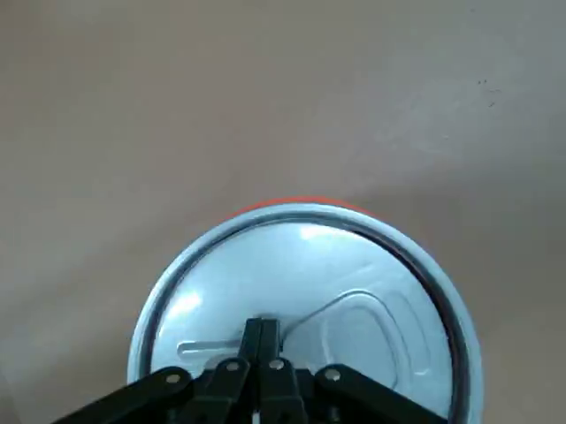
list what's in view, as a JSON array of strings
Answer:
["can", "gripper", "tabletop or floor surface"]
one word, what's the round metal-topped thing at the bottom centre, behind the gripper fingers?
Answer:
can
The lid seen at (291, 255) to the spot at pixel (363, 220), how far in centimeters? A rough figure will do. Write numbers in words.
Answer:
four centimetres
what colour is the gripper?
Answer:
black
